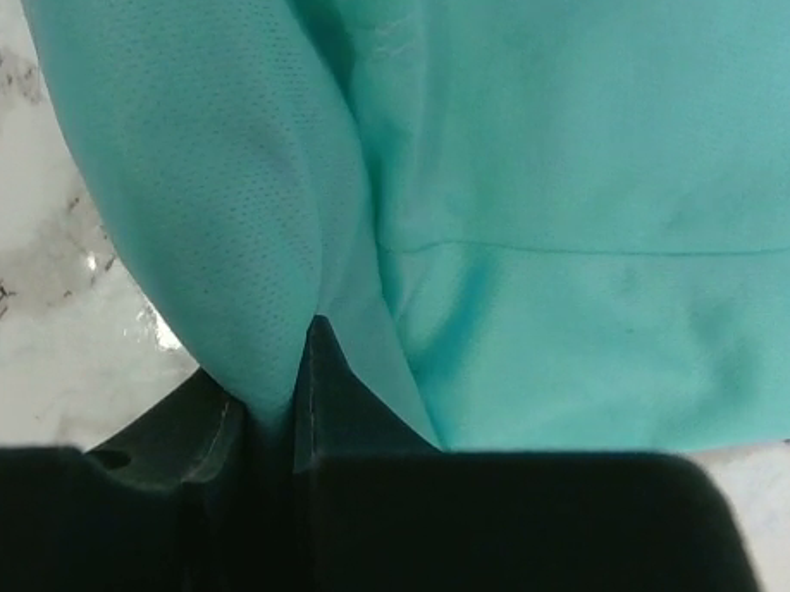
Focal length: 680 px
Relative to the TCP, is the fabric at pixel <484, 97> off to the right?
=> Yes.
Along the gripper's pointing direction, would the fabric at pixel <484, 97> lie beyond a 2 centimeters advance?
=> Yes.
